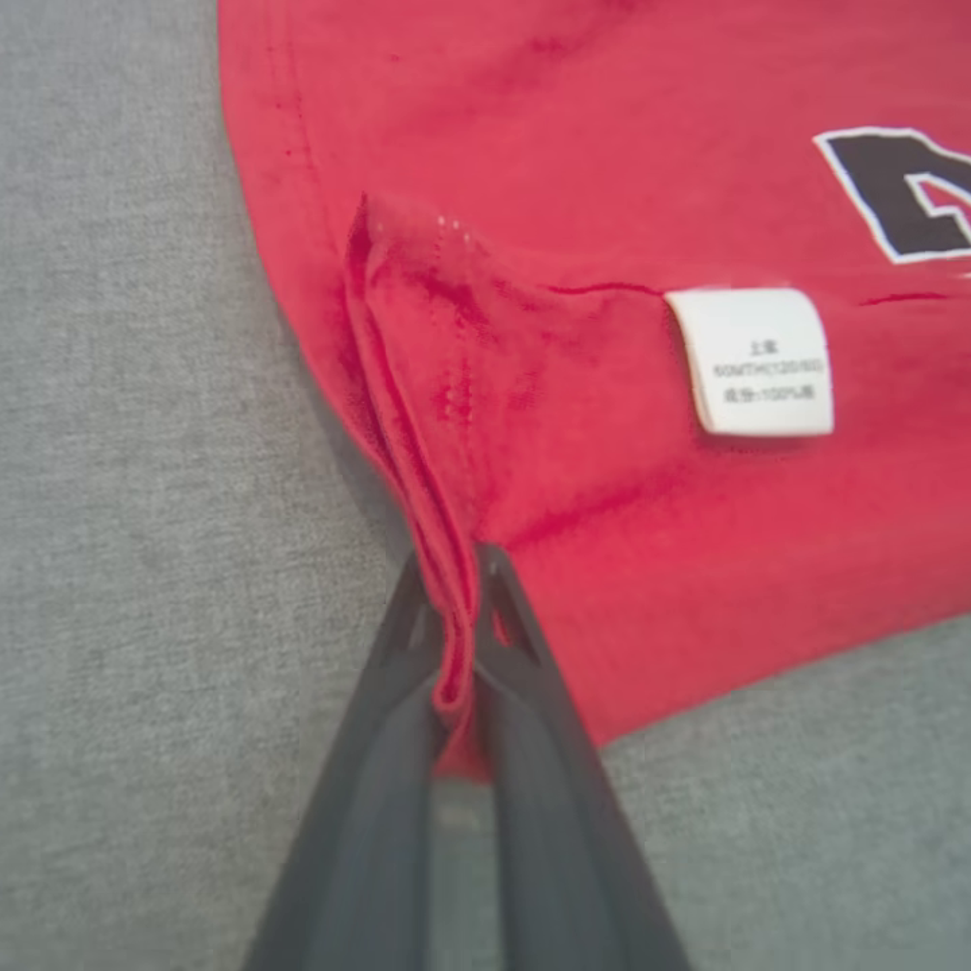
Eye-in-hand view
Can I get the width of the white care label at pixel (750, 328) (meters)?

The white care label at pixel (750, 328) measures 0.025 meters across.

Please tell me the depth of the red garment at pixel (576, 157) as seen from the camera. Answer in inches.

Looking through the camera, the red garment at pixel (576, 157) is about 6.1 inches away.

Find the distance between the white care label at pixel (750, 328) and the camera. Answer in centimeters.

The camera sees the white care label at pixel (750, 328) at a depth of 11.9 centimeters.

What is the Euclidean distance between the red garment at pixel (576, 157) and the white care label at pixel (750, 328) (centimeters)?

A string stretched from the red garment at pixel (576, 157) to the white care label at pixel (750, 328) would measure 6.7 centimeters.

